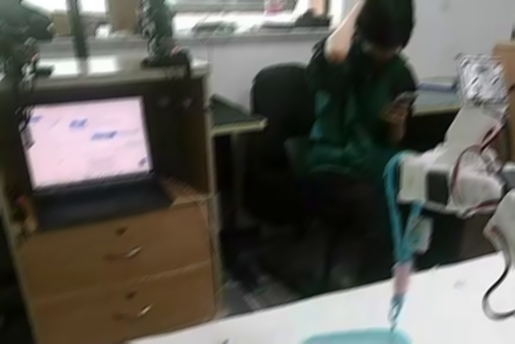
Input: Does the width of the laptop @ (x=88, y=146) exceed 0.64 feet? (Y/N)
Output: Y
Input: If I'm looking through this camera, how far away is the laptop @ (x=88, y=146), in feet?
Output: 5.2
